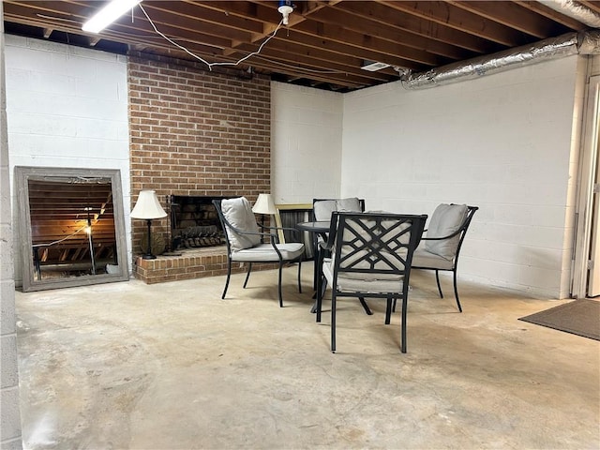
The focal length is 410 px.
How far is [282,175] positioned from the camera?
6.00 m

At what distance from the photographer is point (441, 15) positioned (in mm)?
3439

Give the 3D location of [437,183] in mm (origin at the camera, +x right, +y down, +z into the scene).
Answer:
(1719, -522, 5105)

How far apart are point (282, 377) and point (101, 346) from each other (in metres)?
1.29

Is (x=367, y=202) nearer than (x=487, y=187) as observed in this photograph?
No

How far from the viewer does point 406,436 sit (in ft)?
5.83

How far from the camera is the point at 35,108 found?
4188 mm

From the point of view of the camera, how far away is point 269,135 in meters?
5.76

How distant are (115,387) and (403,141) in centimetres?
457

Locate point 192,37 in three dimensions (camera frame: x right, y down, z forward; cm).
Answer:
(-107, -187, 406)

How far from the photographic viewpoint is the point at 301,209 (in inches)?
241

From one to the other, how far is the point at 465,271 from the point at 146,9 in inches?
168

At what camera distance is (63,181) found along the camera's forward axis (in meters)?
4.34

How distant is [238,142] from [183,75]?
41.6 inches

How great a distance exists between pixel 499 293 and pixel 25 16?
5.12 m

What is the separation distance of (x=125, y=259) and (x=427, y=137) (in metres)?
3.95

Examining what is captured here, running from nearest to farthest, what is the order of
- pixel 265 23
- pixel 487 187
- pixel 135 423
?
pixel 135 423
pixel 265 23
pixel 487 187

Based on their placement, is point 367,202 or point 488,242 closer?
point 488,242

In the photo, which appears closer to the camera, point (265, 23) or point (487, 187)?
point (265, 23)

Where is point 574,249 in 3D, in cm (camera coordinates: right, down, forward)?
(268, 24, 399)

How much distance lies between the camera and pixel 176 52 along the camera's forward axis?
468 cm

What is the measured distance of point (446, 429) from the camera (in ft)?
6.00

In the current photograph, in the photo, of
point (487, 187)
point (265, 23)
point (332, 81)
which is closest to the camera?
point (265, 23)
